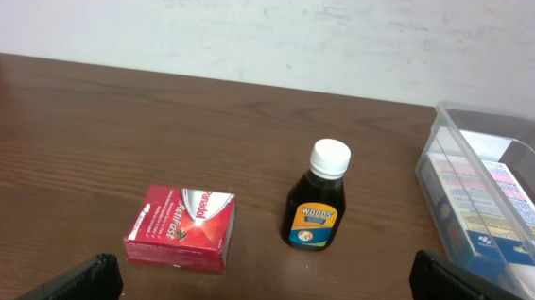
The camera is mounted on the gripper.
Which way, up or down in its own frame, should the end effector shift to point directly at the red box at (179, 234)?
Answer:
down
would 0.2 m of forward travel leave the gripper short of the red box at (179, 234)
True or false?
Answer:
false
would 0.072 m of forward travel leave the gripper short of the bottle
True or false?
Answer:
true
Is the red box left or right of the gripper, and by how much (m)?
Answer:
0.07 m left
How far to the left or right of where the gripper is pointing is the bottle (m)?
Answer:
0.05 m right
